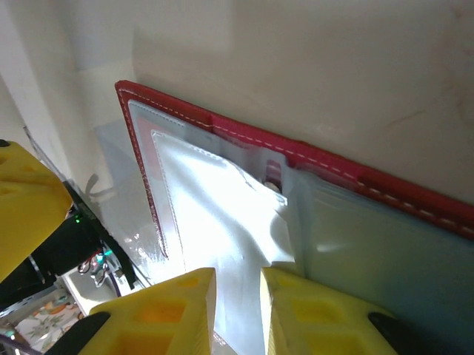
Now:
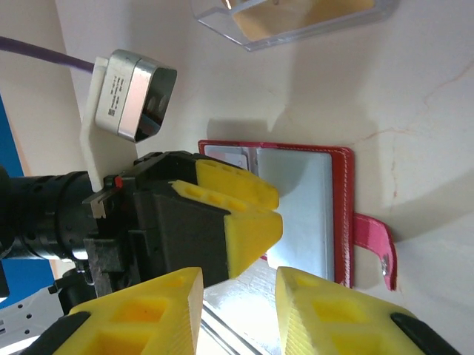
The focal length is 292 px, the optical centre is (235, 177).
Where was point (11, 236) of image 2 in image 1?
moved
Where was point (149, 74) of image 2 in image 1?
out of view
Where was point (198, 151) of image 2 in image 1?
[120, 107]
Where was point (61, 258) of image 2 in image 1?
moved
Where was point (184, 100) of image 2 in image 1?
out of view
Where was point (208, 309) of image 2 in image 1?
hidden
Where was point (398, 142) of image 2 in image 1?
out of view
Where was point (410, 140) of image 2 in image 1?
out of view
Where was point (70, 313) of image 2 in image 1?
on the gripper
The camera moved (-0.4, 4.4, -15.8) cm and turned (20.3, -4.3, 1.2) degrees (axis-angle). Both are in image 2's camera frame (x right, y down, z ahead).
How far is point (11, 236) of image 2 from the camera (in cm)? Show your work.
Same point in image 1: it moved, so can't triangulate
Depth by eye ≈ 17.4 cm
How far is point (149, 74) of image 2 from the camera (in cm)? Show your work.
Same point in image 1: out of view, so can't triangulate
Depth by eye ≈ 14.6 cm
